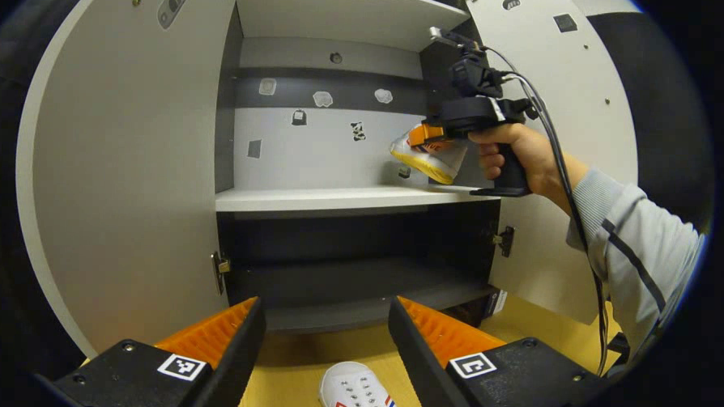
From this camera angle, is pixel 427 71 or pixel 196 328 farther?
pixel 427 71

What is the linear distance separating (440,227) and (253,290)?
445 millimetres

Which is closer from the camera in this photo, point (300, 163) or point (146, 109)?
point (146, 109)

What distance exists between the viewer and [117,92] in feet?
0.231

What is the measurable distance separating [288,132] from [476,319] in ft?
2.029

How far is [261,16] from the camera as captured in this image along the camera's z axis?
1.287 feet

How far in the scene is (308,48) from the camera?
52.3 centimetres

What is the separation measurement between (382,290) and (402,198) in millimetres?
179

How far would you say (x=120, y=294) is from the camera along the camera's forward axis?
7.6 centimetres

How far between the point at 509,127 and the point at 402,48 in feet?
1.737

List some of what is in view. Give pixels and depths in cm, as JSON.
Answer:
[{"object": "grey two-door shoe cabinet", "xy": [131, 163], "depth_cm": 9.6}]

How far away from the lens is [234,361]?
0.262ft

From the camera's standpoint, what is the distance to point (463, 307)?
0.508 m

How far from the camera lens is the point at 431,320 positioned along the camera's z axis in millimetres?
121

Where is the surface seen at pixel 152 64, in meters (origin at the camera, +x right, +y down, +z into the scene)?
(-0.126, -0.098, 0.097)

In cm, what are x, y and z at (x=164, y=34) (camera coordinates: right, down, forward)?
(-12.7, -12.9, 9.7)

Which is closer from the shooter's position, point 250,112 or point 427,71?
point 250,112

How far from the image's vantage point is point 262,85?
0.501 meters
